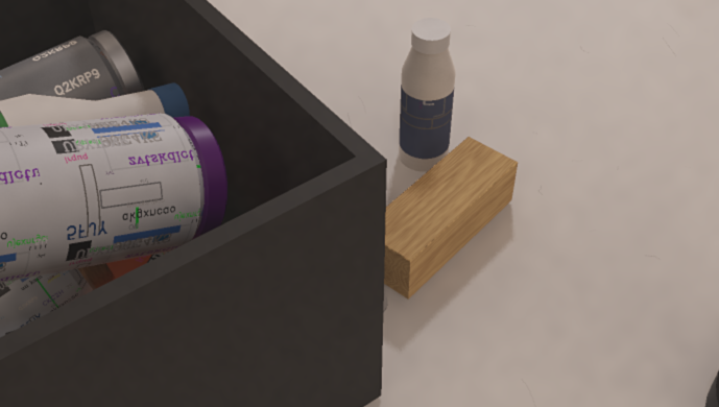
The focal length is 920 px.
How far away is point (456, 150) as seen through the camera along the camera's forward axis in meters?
0.735

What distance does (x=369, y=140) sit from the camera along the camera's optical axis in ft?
2.672

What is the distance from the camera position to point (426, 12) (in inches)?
37.56

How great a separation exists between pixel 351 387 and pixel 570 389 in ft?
0.510

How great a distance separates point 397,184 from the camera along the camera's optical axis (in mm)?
775

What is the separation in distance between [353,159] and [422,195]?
23.6 cm

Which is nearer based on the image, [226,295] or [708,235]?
[226,295]

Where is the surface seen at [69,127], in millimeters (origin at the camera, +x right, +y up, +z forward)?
(-151, 39, 472)

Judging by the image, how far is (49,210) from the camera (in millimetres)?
443

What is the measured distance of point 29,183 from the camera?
43.9 cm

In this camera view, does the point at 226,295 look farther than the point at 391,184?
No

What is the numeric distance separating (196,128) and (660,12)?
614 millimetres

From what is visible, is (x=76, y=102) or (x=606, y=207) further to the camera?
(x=606, y=207)

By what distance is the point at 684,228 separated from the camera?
0.739 metres

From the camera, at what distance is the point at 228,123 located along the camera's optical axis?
0.608 metres

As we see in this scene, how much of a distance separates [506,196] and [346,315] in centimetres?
25.2

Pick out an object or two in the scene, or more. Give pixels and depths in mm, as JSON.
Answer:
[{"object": "block", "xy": [444, 213], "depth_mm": 687}, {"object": "jar", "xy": [70, 194], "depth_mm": 449}, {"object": "bottle", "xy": [427, 96], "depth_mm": 727}]

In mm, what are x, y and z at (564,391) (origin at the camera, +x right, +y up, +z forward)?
(140, -129, 632)
